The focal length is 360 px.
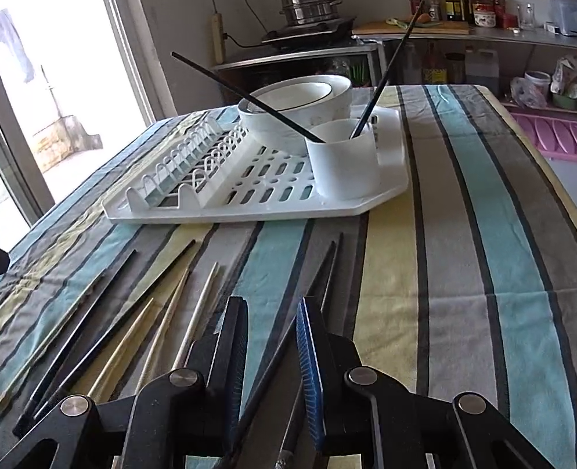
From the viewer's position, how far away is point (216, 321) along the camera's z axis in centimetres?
26.9

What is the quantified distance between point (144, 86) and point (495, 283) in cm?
141.9

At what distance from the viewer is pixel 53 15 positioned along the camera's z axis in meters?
2.118

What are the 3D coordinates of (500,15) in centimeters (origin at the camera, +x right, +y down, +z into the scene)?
(91.6, -90.2, 110.2)

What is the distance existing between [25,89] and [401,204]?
9.585 feet

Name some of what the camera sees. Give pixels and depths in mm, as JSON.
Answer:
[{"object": "white dish rack", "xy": [272, 204], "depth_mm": 371}, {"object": "white cup", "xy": [345, 166], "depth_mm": 325}]

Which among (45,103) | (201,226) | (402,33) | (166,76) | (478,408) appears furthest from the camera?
(45,103)

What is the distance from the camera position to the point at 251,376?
225 millimetres

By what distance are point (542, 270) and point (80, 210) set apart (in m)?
0.594

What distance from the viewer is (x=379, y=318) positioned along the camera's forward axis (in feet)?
0.793

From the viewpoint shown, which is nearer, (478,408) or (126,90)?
(478,408)

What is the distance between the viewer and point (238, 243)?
0.343 metres

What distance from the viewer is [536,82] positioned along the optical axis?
114.8 cm

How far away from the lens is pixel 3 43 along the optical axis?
68.13 inches

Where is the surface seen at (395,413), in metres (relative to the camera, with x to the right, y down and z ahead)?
(0.023, 0.038, 0.066)

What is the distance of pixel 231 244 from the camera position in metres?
0.343

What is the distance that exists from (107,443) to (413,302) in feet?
0.738

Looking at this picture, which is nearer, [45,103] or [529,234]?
[529,234]
